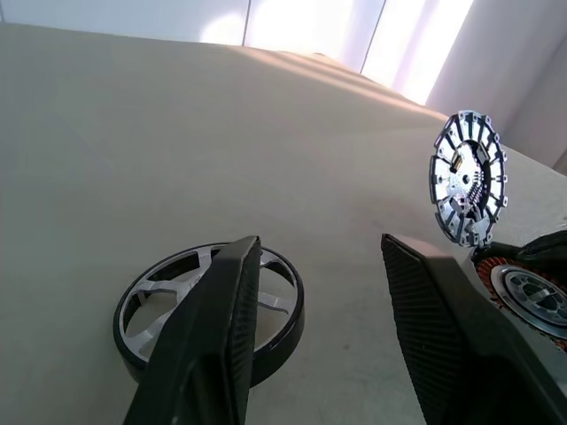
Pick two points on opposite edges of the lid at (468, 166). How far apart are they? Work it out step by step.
Actual size: about 9.2 cm
Edges: (468, 111), (468, 246)
Apparent size = 246 - 111 = 135 px
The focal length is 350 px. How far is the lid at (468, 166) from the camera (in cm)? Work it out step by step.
Depth = focal length * actual size / apparent size = 350 * 9.2 / 135 = 23.9 cm
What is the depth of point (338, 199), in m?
0.317
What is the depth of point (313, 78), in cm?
72.0
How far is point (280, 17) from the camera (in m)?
0.787
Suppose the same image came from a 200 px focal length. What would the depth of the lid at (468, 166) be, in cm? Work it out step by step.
Depth = focal length * actual size / apparent size = 200 * 9.2 / 135 = 13.6 cm
